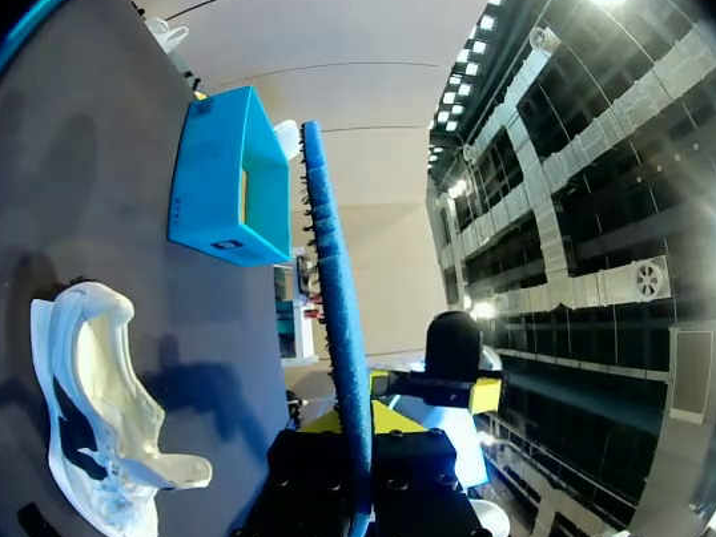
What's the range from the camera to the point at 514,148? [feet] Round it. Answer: 16 feet
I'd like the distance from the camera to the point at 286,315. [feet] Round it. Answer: 6 feet
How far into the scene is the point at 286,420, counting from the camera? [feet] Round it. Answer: 3 feet
